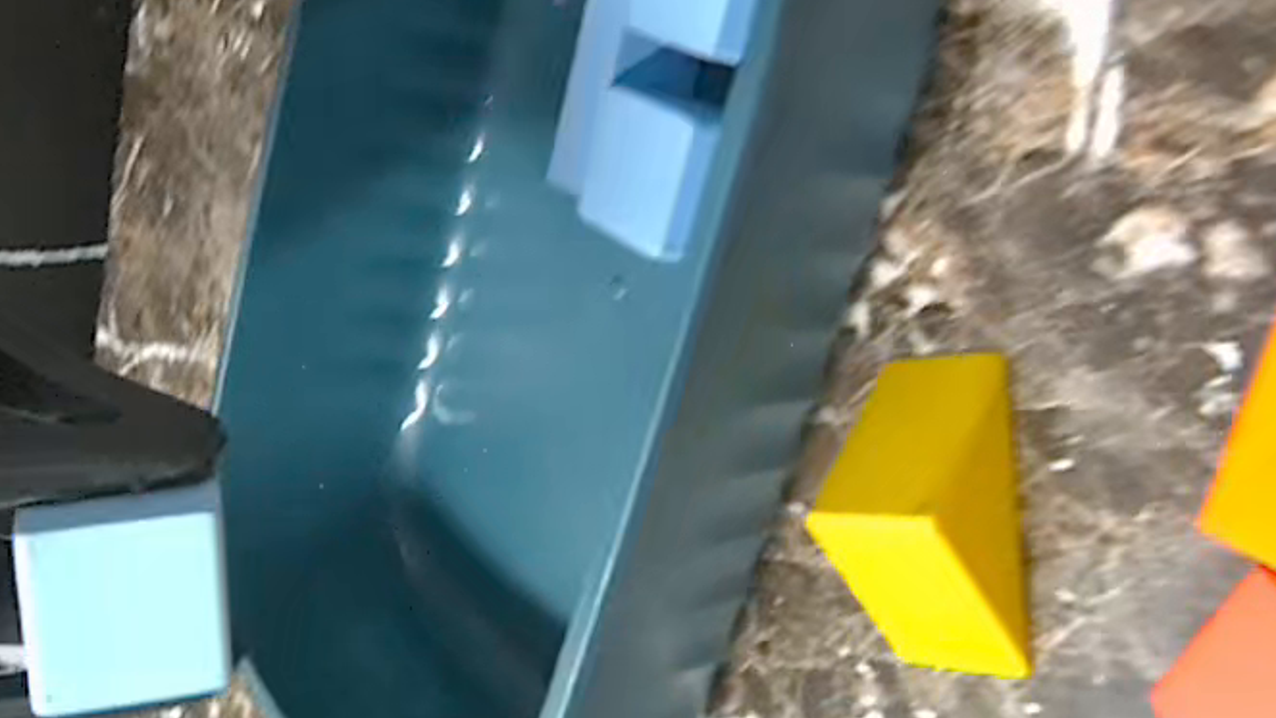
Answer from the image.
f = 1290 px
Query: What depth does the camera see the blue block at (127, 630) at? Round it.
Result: 20 cm.
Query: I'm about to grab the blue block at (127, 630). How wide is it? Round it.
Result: 3 cm.
